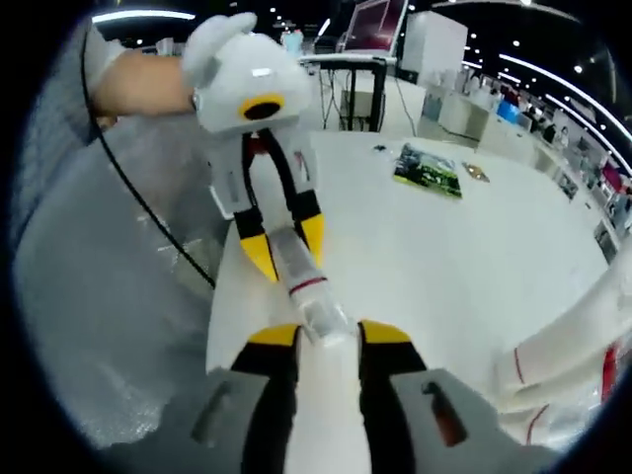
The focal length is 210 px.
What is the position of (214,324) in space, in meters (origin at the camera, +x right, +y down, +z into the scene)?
(-0.099, 0.082, 0.149)

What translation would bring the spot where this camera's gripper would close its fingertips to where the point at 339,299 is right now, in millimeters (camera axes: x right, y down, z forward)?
(-1, 4, 47)

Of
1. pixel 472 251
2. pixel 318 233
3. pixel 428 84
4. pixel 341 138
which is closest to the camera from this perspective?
pixel 318 233

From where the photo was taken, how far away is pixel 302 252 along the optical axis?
0.16 m

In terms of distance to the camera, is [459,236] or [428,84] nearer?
[459,236]

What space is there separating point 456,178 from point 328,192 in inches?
9.78

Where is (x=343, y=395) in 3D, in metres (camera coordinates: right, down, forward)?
(0.012, 0.123, 0.119)

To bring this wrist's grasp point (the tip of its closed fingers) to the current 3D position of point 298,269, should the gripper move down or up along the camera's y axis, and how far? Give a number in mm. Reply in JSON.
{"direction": "up", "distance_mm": 29}

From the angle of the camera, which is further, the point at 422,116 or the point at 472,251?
the point at 422,116

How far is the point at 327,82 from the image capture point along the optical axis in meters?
1.37

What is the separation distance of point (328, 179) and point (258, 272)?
0.17m

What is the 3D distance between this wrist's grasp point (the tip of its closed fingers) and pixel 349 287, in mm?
56

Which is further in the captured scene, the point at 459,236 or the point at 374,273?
the point at 459,236

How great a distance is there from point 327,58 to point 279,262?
1.485 ft

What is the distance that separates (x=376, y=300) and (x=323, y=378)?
0.08 metres

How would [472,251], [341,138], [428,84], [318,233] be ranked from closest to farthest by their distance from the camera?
1. [318,233]
2. [472,251]
3. [341,138]
4. [428,84]

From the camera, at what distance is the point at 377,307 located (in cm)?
17.0

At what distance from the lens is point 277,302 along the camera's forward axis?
6.69 inches

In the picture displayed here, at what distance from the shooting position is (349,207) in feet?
0.83

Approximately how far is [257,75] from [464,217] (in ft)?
0.99

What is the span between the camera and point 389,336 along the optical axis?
3.41 inches

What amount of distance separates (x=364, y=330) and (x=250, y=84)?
143 mm

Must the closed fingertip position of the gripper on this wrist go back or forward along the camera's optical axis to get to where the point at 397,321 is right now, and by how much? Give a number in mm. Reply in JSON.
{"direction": "forward", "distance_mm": 33}

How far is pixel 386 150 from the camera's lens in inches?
14.74

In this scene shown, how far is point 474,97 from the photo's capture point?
2056mm

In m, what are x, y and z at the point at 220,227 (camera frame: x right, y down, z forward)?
(-0.130, -0.005, 0.229)

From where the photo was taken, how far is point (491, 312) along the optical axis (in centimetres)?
15.8
